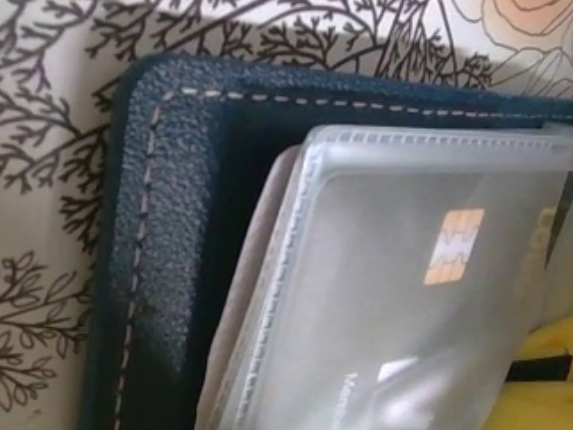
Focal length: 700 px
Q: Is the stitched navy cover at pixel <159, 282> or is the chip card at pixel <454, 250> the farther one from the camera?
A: The chip card.
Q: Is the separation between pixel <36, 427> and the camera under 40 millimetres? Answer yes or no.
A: No.
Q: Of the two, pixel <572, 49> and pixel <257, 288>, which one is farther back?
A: Pixel <572, 49>.
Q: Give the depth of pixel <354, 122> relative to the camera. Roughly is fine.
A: About 88 millimetres.
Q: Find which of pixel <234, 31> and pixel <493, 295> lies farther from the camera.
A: Pixel <493, 295>.
